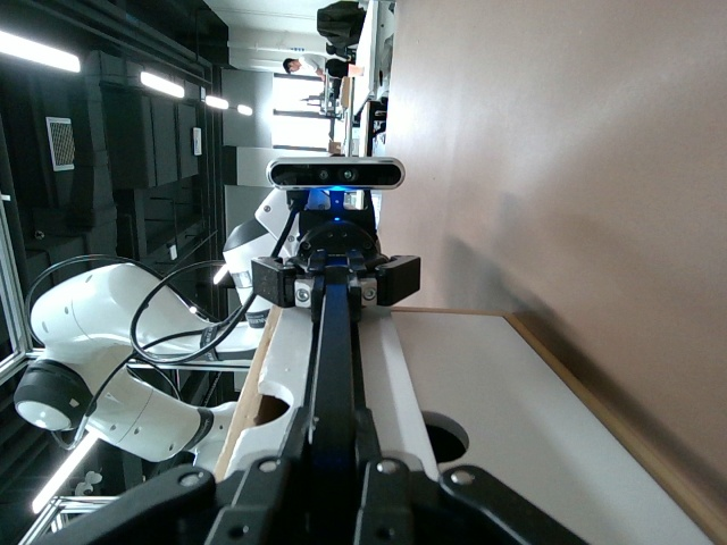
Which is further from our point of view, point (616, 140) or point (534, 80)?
point (534, 80)

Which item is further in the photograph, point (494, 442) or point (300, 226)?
point (300, 226)

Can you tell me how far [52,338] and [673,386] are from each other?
0.589 metres

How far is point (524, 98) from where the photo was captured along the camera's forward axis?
1.256 ft

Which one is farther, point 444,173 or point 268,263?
point 444,173

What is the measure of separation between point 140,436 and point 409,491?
62.2cm

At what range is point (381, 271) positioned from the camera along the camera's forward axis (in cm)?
29.9

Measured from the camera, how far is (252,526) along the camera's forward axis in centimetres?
8.6

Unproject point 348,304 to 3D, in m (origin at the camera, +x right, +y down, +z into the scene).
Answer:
(-0.011, 0.018, 0.263)

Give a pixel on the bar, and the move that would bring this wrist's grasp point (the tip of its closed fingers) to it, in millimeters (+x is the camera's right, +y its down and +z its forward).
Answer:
(333,375), offset (-2, -21, 6)

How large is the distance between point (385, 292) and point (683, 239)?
16.7 cm

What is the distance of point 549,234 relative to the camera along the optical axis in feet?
1.090

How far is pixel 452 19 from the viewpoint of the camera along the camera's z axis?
0.638 m

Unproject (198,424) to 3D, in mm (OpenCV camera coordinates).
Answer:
(-265, 236, 689)

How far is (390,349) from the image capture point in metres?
0.245

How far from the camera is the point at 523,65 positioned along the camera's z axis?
0.388 metres

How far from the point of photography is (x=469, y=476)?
111 mm

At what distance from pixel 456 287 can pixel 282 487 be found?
0.469 meters
